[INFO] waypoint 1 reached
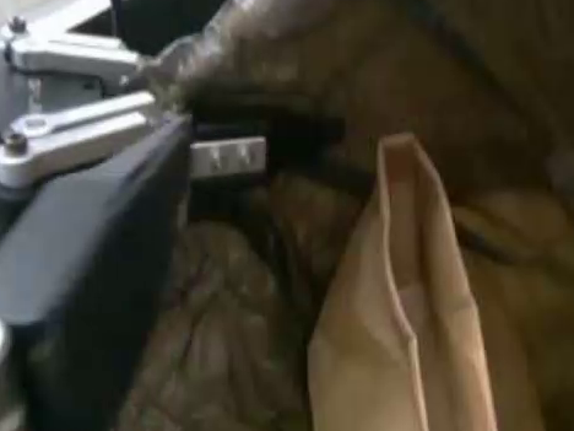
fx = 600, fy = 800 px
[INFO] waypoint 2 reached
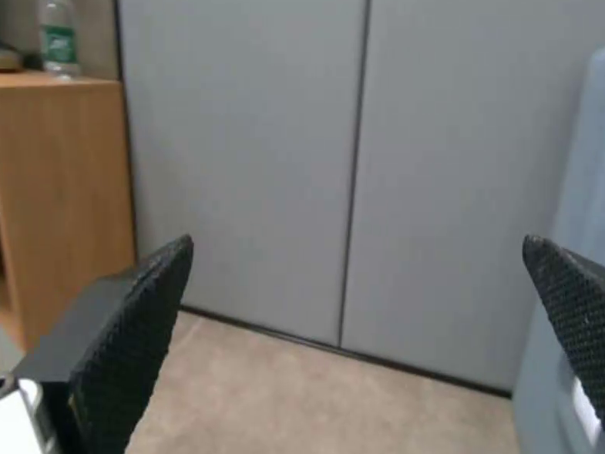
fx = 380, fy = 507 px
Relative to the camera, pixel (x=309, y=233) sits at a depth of 831 millimetres.
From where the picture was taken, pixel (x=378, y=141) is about 726 millimetres away.
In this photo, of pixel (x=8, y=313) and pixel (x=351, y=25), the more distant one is pixel (x=8, y=313).
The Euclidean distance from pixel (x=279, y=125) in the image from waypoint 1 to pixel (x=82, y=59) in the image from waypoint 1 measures 75 millimetres.
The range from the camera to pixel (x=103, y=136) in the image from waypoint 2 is 866 millimetres.
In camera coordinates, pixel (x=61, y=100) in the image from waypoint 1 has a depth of 229 millimetres.
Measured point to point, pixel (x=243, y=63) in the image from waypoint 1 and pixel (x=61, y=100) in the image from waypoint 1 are 70 millimetres apart.
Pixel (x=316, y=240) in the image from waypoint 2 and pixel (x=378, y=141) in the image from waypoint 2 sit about 214 millimetres from each other.
